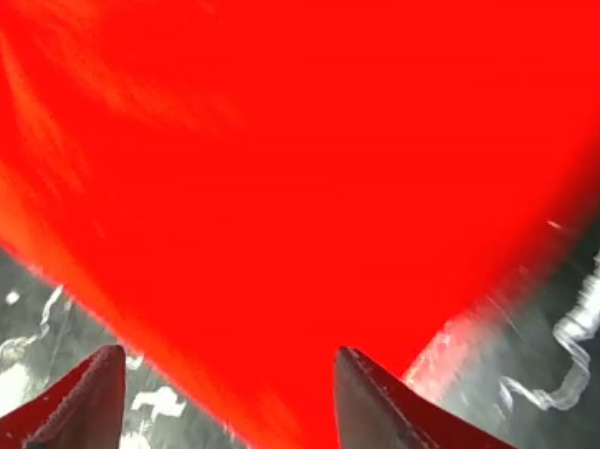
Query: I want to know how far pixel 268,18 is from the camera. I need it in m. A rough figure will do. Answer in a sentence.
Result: Pixel 268,18 lies at roughly 0.18 metres from the camera.
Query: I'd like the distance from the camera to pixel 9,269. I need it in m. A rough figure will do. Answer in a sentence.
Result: From where the picture was taken, pixel 9,269 is about 0.27 metres away.
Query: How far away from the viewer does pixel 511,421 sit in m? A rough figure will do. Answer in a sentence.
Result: From the viewpoint of this photo, pixel 511,421 is 0.21 metres away.
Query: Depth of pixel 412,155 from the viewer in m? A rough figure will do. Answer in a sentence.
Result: By my estimate, pixel 412,155 is 0.18 metres from the camera.
